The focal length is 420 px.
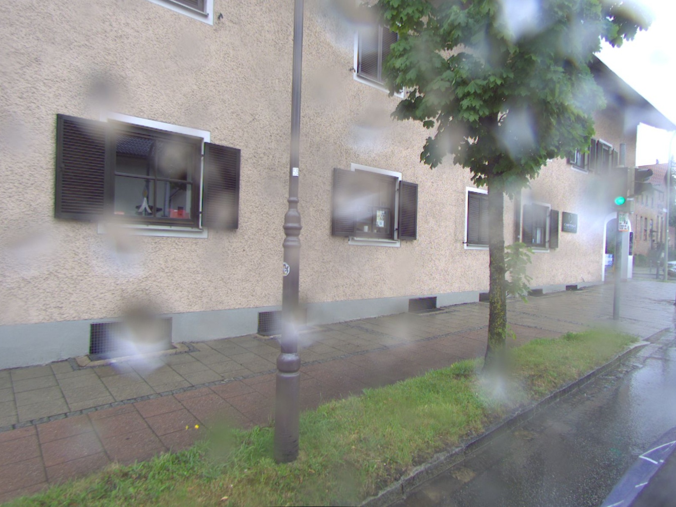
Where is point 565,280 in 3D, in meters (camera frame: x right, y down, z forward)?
(7.27, 0.82, 13.89)

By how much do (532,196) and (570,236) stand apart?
2.95m

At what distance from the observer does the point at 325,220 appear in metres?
7.27

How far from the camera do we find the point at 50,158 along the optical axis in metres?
4.54

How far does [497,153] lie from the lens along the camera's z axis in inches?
175

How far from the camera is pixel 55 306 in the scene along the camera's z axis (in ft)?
15.2

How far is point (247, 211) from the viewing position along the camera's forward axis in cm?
623

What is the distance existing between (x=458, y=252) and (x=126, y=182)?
8523mm

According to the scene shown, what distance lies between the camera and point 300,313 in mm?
7185

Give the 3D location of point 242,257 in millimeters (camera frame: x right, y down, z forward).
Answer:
(-1436, 53, 6203)

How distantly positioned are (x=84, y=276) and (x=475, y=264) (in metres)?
8.45

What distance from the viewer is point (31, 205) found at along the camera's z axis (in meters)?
4.44

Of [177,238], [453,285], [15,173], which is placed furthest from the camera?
[453,285]

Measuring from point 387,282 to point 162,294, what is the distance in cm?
435

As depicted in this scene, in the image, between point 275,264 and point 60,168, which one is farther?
point 275,264

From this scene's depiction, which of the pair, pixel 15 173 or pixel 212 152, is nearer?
pixel 15 173

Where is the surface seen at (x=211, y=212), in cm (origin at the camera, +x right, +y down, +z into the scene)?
(-177, -56, 580)

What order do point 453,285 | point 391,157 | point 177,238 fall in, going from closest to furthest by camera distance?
point 177,238, point 391,157, point 453,285

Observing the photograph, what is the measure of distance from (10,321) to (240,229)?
2946 millimetres

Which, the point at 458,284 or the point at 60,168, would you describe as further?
the point at 458,284

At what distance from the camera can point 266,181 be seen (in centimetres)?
642

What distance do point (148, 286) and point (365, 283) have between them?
3.93m

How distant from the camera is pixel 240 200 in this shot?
20.2 feet
